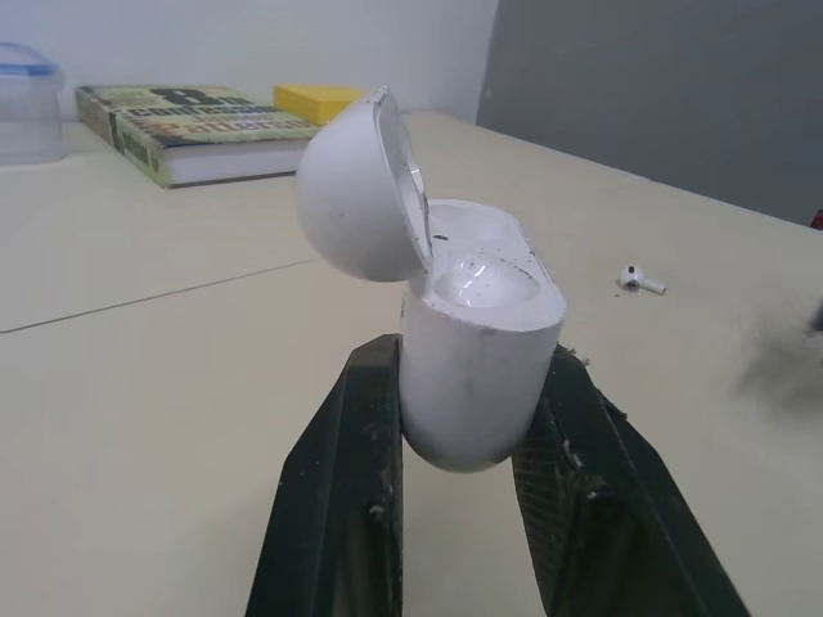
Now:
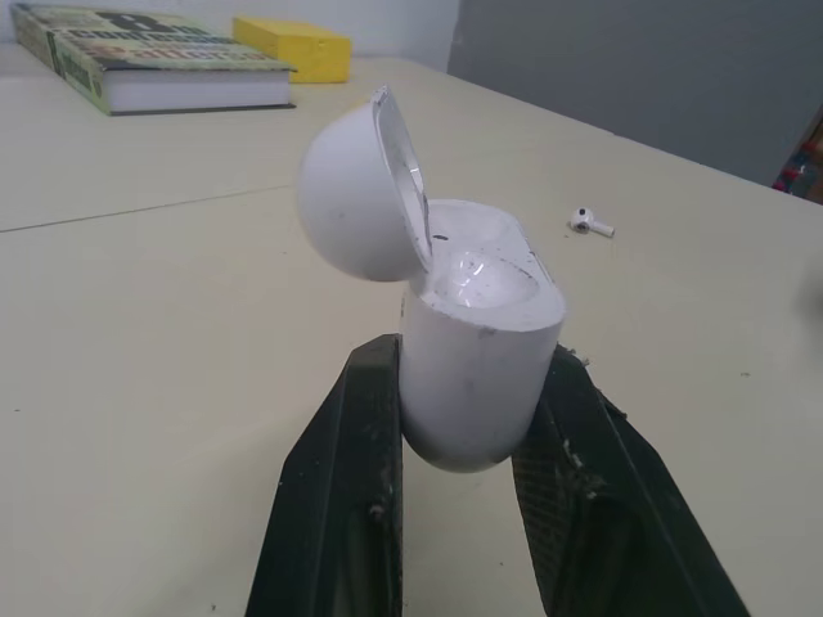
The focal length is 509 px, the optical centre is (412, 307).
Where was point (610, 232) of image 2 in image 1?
[661, 289]
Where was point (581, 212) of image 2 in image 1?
[630, 270]
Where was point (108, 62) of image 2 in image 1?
[165, 139]
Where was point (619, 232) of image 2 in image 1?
[668, 287]
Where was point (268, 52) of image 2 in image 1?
[309, 118]
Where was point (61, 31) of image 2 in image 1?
[121, 111]
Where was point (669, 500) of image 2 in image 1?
on the gripper
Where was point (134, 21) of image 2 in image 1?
[185, 95]
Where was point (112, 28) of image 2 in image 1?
[166, 105]
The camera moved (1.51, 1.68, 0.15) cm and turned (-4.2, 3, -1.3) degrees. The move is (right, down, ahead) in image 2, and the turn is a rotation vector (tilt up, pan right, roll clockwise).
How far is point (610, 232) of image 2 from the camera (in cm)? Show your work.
In image 1: (661, 289)
Lens distortion: small
Corrected for the turn = (661, 289) rotated by (4.2, -3, 1.3) degrees = (631, 258)
Shift in y = 258 − 232 = 26 px
Pixels from centre = 258 − 307 = -49 px
Depth = (focal length × move down − pixels from centre × move ahead) / shift = (509 × 1.68 − (-49) × 0.15) / 26 = (855.12 − (-7.35)) / 26 = 862.47 / 26 = 33.2 cm
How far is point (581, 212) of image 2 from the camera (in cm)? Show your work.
In image 1: (630, 270)
Lens distortion: small
Corrected for the turn = (630, 270) rotated by (4.2, -3, 1.3) degrees = (602, 238)
Shift in y = 238 − 212 = 26 px
Pixels from centre = 238 − 307 = -69 px
Depth = (focal length × move down − pixels from centre × move ahead) / shift = (509 × 1.68 − (-69) × 0.15) / 26 = (855.12 − (-10.35)) / 26 = 865.47 / 26 = 33.3 cm
